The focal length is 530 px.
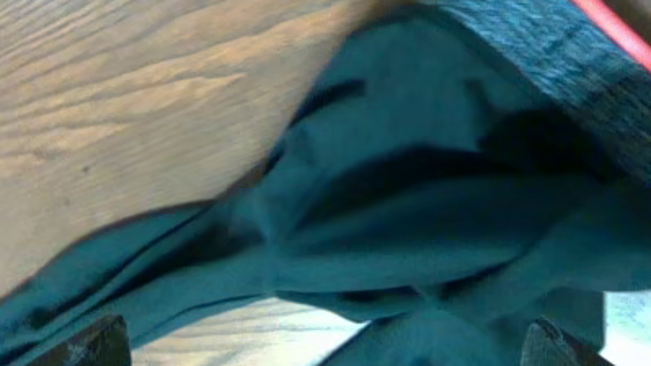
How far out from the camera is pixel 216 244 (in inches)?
14.34

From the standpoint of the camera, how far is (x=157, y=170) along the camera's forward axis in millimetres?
380

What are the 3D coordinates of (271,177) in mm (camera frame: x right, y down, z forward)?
(-29, -3, 286)

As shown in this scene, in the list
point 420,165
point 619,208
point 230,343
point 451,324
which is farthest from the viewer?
point 230,343

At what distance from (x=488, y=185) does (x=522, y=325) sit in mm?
112

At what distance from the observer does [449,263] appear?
22.2cm

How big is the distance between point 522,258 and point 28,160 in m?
0.393

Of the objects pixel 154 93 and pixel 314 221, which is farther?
pixel 154 93

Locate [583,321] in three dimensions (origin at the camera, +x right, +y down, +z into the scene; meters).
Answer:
(0.141, 0.075, 0.290)

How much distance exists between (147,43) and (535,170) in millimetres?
261

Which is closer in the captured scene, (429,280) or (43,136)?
(429,280)

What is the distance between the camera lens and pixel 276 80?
1.076 feet

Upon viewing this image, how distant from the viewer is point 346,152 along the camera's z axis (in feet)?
0.868

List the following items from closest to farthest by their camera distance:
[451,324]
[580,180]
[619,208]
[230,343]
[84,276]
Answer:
[619,208], [580,180], [451,324], [230,343], [84,276]

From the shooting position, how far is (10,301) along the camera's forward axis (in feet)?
1.554

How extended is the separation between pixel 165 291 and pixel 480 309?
0.780 feet

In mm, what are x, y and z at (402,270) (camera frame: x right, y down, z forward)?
(34, 39, 236)

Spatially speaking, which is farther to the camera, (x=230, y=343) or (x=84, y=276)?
(x=84, y=276)

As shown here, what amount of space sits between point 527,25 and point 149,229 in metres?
0.293

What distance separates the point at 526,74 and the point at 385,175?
0.079 metres

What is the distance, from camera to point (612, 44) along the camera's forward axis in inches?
9.11

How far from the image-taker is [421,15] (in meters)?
0.236

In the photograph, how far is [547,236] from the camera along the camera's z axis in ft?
0.640
